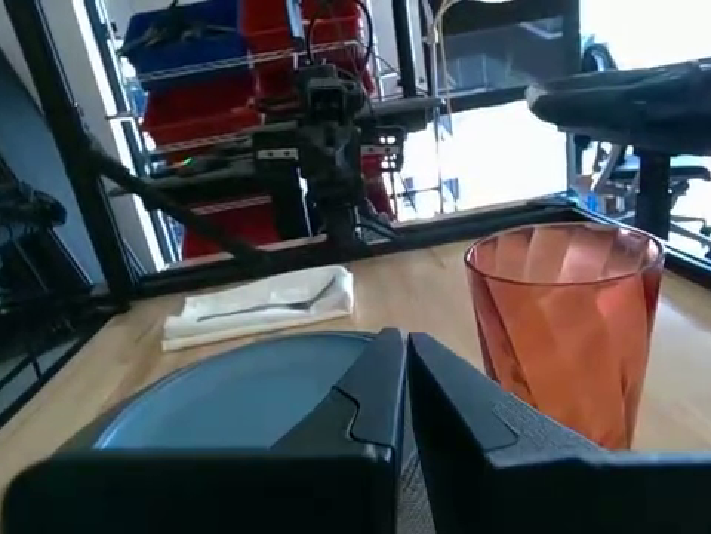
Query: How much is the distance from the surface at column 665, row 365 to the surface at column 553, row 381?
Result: My estimate is 229 millimetres.
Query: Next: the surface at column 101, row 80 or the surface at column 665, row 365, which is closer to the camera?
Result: That would be the surface at column 665, row 365.
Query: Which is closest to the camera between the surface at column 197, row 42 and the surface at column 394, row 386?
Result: The surface at column 394, row 386 is the nearer one.
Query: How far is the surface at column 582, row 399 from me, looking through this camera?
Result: 217 millimetres from the camera.
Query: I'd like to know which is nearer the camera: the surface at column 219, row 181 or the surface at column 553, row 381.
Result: The surface at column 553, row 381 is closer to the camera.
